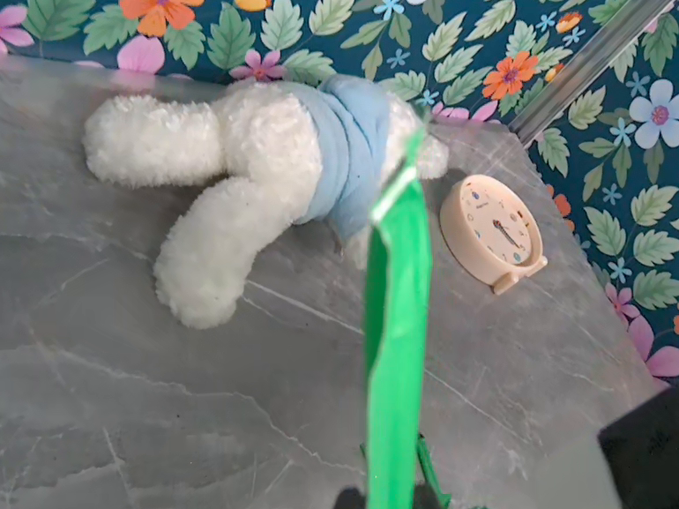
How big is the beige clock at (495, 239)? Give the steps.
Physical size ≈ 12.3 cm
Edge pixels: (458, 183), (521, 278)
Size in pixels = sqrt((521 - 458)^2 + (278 - 183)^2) = 114 px
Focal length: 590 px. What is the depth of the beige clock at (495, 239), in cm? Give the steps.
Depth = focal length * physical size / size in pixels = 590 * 12.3 / 114 = 63.7 cm
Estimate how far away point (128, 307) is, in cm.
42.3
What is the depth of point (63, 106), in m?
0.489
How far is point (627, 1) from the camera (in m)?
0.814
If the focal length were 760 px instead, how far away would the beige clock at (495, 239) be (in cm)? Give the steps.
Depth = focal length * physical size / size in pixels = 760 * 12.3 / 114 = 82.0 cm
